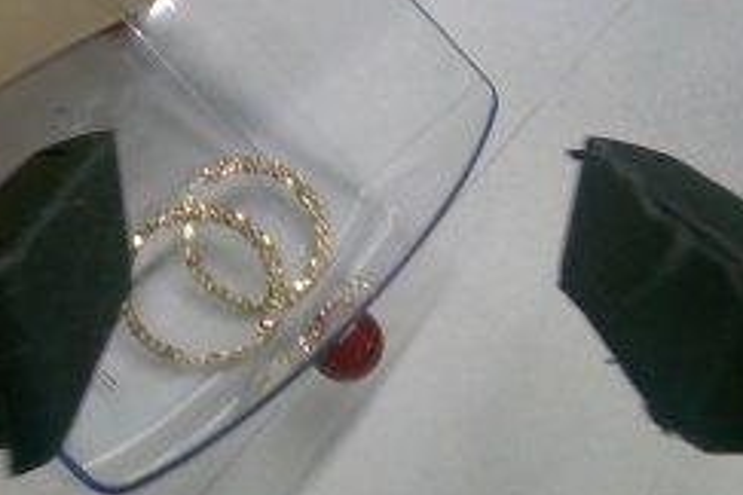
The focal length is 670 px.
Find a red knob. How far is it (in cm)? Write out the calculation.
Pixel: (353, 346)
Edges: (333, 376), (381, 329)
Size in pixels = √((381 − 333)² + (376 − 329)²) = 67 px
Real size ≈ 1.5 cm
Distance = focal length × real size ÷ size in pixels = 670 × 1.5 ÷ 67 = 15.0 cm
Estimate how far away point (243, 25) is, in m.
0.23
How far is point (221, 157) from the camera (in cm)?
20.5
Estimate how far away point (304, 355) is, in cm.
17.9
